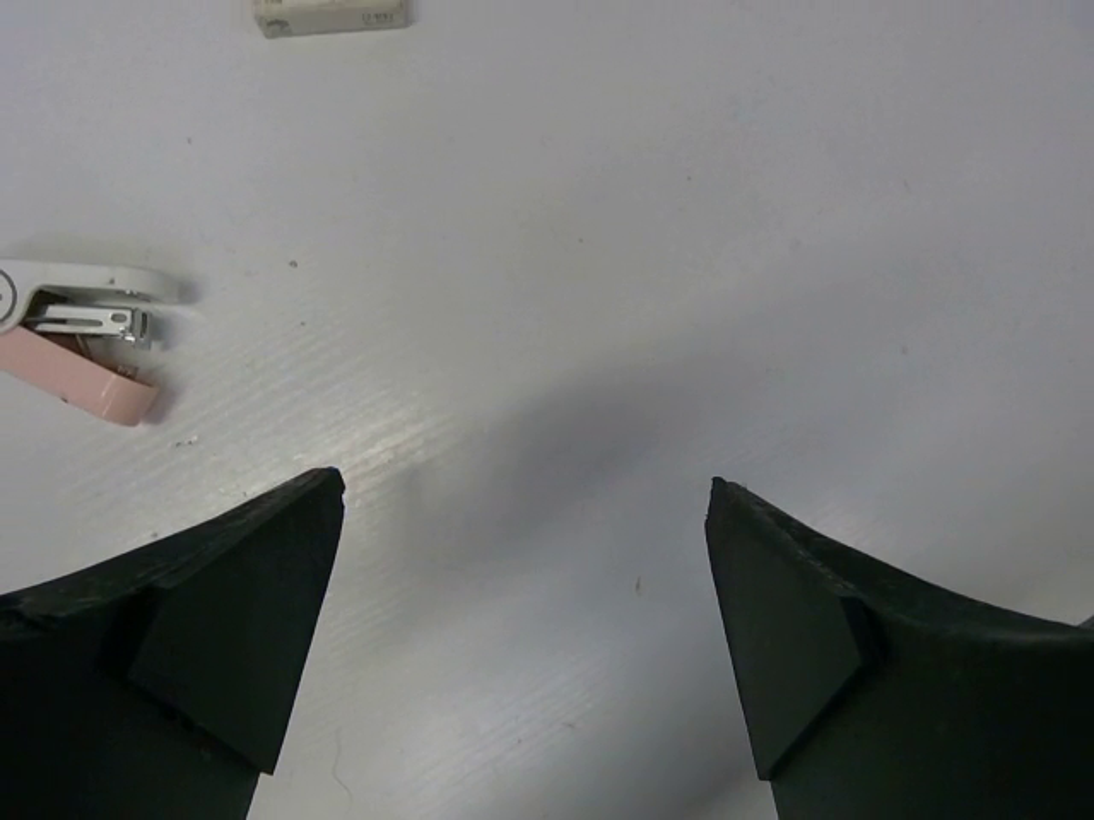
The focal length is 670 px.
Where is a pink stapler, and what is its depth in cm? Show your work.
Location: (55, 306)
Edges: (81, 408), (90, 264)
Size in pixels = sqrt((90 - 81)^2 + (408 - 264)^2) = 144 px
Physical size: about 4.7 cm
Depth = focal length * physical size / size in pixels = 670 * 4.7 / 144 = 21.9 cm
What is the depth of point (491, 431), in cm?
25.5
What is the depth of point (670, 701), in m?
0.26
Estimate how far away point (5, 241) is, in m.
0.24
